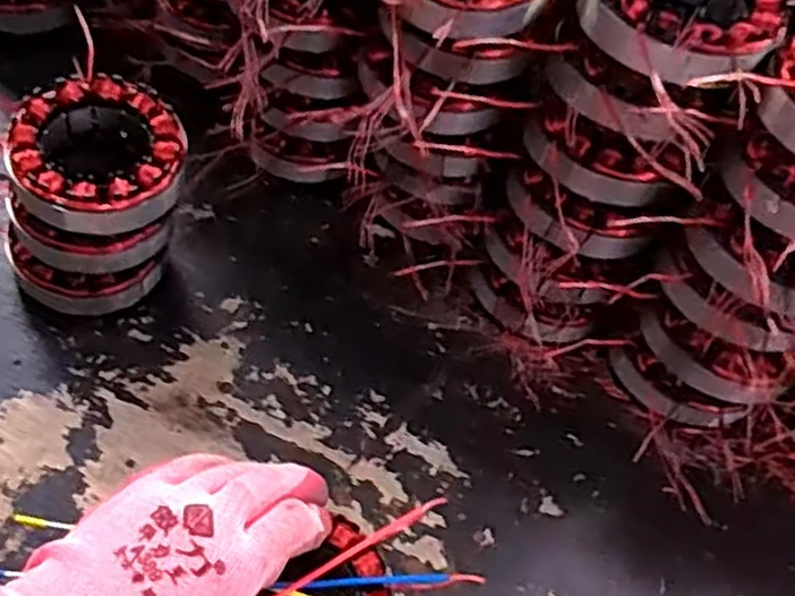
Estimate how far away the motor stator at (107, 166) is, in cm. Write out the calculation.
Edge pixels: (3, 156), (187, 156)
Real size ≈ 9.4 cm
Size in the image = 187 - 3 = 184 px
Focal length ≈ 820 px
Distance from the camera = focal length · real size / size in the image = 820 · 9.4 / 184 = 41.9 cm
